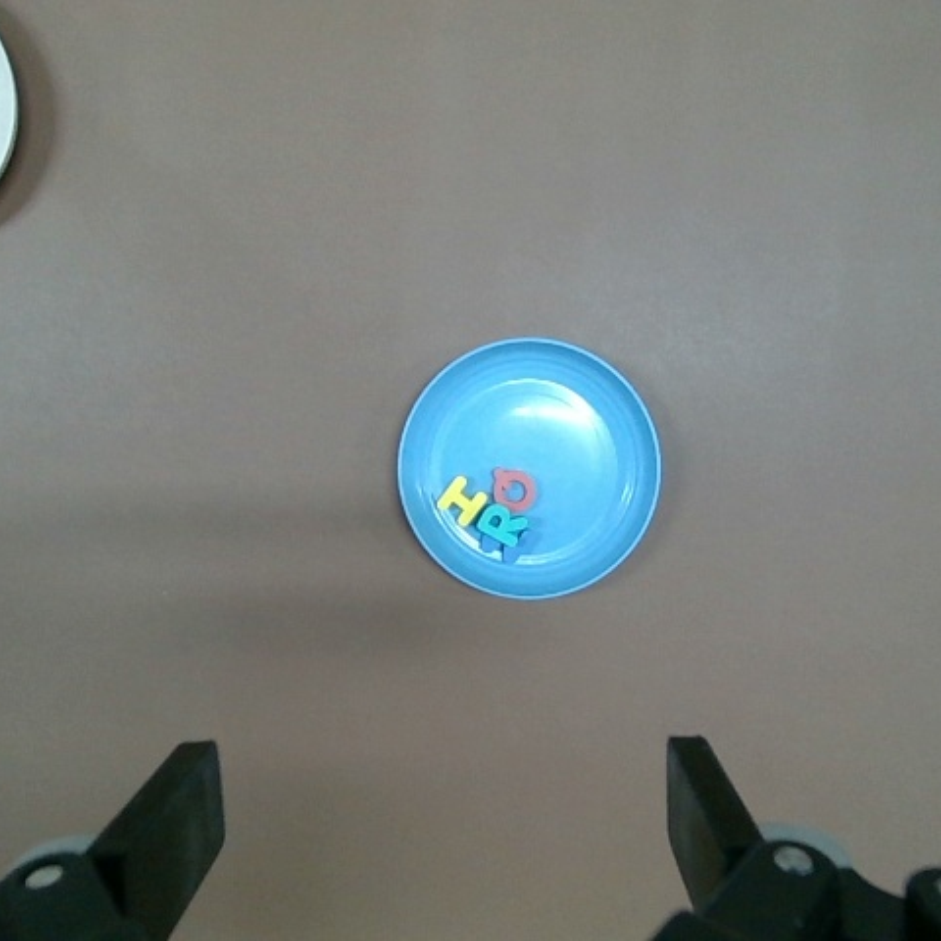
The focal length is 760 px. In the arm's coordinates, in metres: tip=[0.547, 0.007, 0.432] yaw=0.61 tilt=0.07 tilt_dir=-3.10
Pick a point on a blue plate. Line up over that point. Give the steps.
Blue plate: pixel (528, 465)
Where the gripper would land: (510, 507)
Gap right in the image ≈ 0.014 m
Gap up in the image ≈ 0.033 m
Image right, in the arm's axes = (cos(yaw), sin(yaw)) = (cos(0.61), sin(0.61)) = (0.820, 0.573)
Image up, in the arm's axes = (-sin(yaw), cos(yaw)) = (-0.573, 0.820)
Move = gap right × image right + gap up × image up = 0.014 × (0.820, 0.573) + 0.033 × (-0.573, 0.820) = (-0.007, 0.035) m
Goal = tip + move = (0.547, 0.007) + (-0.007, 0.035) = (0.540, 0.042) m
Distance to move = √((-0.007)² + 0.035²) = 0.036 m
Lined up before the move (within 0.02 m)? 0.036 ≥ 0.02, so no
